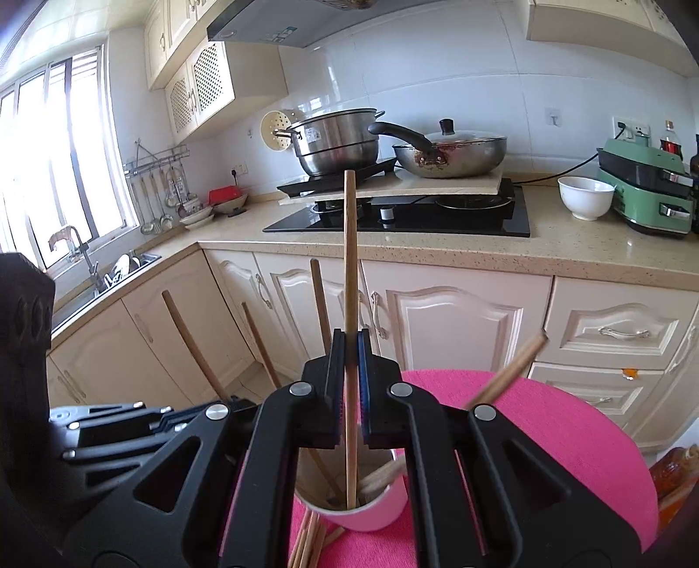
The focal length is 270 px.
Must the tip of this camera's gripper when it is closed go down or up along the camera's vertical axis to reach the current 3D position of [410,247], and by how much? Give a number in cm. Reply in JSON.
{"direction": "up", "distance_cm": 7.7}

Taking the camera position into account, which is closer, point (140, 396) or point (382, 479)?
point (382, 479)

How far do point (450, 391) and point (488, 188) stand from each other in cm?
40.3

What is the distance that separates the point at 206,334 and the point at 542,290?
49.54 inches

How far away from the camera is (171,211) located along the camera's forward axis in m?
1.349

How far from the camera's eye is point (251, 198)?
1.596m

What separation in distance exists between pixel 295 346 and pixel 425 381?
74.3 centimetres

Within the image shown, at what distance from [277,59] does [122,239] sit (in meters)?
1.279

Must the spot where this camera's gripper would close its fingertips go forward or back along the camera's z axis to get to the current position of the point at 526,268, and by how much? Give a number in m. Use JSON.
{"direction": "forward", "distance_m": 0.259}

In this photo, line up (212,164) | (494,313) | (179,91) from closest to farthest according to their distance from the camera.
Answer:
(494,313)
(179,91)
(212,164)

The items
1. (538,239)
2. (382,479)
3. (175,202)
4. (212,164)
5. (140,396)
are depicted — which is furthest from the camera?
(212,164)

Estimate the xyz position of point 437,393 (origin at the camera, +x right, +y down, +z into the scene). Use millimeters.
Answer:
(108, 157, 301)

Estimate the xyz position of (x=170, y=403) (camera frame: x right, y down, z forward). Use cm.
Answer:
(-83.1, 62.0, 91.0)

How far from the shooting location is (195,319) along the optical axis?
103.6 cm

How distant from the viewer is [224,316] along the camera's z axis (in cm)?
116.7

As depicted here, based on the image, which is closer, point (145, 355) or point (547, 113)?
point (547, 113)

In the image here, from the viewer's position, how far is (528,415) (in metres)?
0.228

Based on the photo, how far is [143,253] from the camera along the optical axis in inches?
46.07

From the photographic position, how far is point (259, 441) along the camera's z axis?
0.178 feet

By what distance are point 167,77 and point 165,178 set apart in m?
0.646

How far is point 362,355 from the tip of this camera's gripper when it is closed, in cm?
2.9

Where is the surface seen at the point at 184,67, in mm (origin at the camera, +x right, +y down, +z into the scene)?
(-907, -1096, 932)

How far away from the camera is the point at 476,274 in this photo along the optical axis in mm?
454

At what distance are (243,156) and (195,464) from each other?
5.642 ft

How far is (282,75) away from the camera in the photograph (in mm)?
1041

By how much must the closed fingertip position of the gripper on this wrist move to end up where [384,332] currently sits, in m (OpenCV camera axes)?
(0.082, 0.126, 0.542)

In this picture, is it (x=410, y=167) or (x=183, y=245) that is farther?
(x=183, y=245)
